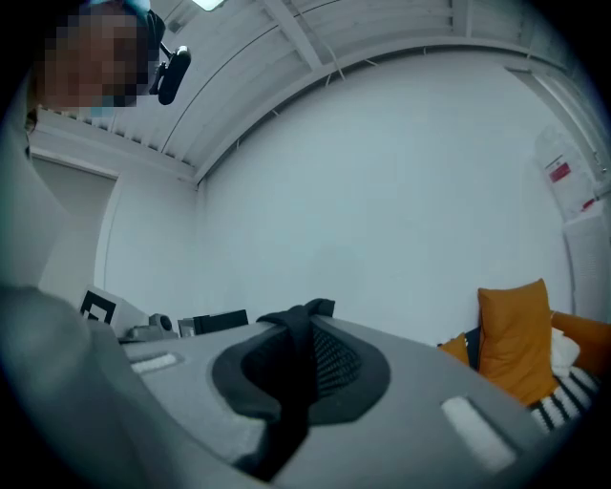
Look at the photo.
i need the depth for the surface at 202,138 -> 1.279 m.
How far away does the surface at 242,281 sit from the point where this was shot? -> 1.050 m.
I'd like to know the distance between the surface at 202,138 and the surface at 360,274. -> 2.149 m.
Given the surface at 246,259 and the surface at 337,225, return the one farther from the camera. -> The surface at 246,259.
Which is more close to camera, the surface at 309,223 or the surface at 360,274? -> The surface at 360,274.
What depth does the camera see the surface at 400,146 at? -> 0.646 m.
